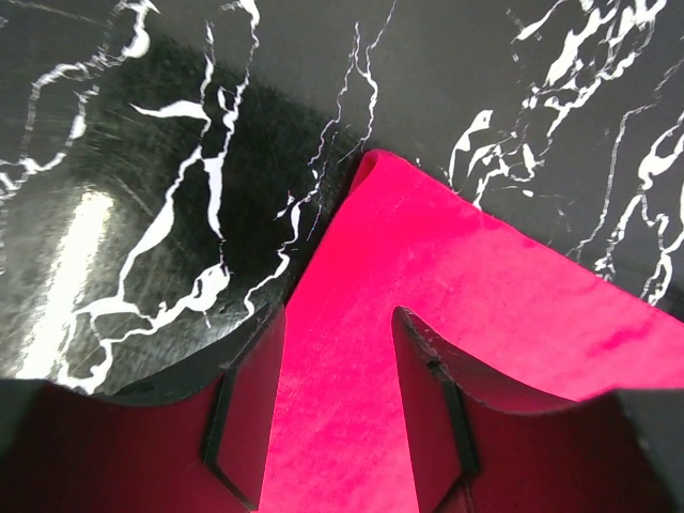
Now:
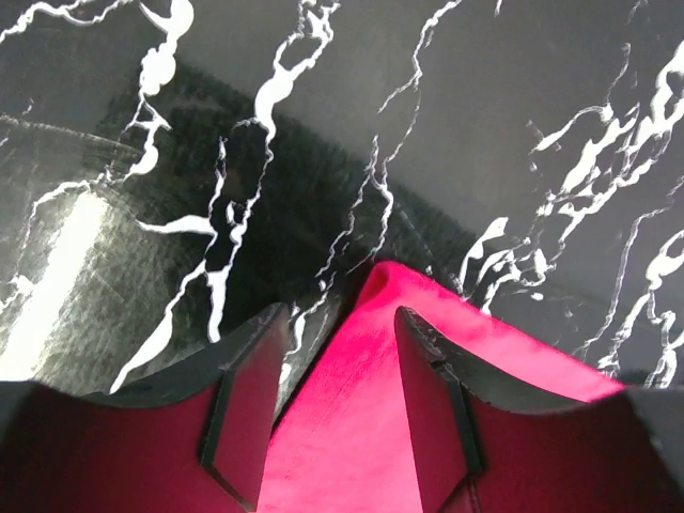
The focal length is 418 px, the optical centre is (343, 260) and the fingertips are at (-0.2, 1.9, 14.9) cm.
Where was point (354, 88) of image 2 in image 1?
out of view
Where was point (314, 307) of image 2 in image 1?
[308, 196]
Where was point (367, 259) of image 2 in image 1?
[356, 148]
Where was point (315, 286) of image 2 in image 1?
[308, 175]
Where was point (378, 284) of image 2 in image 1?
[369, 174]
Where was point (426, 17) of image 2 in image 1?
out of view
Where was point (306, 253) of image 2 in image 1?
[296, 142]
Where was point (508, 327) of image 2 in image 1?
[499, 222]
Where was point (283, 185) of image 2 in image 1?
[271, 72]
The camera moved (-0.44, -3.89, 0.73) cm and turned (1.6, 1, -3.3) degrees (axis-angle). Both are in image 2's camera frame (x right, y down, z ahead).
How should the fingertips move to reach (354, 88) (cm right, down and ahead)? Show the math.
Same point in image 1: out of view, so can't triangulate
Estimated depth: about 14.1 cm
Right of the camera = (x - centre x) * depth / focal length = (354 - 343) * 14.1 / 418 = 0.4 cm
Down from the camera = (y - centre y) * depth / focal length = (88 - 260) * 14.1 / 418 = -5.8 cm
Offset = (right, down, depth) - fingertips = (0.4, -5.8, 14.1) - (-0.2, 1.9, 14.9) = (0.6, -7.7, -0.8) cm
Between the fingers? no
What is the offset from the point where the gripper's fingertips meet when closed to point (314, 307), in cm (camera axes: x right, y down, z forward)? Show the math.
Same point in image 1: (308, 196)
Lens distortion: small
With the camera's turn undone = (308, 196) rotated by (-1.6, -1, 3.3) degrees = (304, 206)
Parallax in y = 206 - 307 = -101 px
Pixels from centre = 206 - 260 = -54 px
Depth = (focal length * move down - pixels from centre * move ahead) / parallax = (418 * (-3.89) - (-54) * 0.73) / (-101) = (-1626.02 - (-39.42)) / (-101) = -1586.6 / (-101) = 15.7 cm
Right of the camera = (x - centre x) * depth / focal length = (314 - 343) * 15.7 / 418 = -1.1 cm
Down from the camera = (y - centre y) * depth / focal length = (307 - 260) * 15.7 / 418 = 1.8 cm
Offset = (right, down, depth) - fingertips = (-1.1, 1.8, 15.7) - (-0.2, 1.9, 14.9) = (-0.9, -0.1, 0.8) cm
Between the fingers? maybe
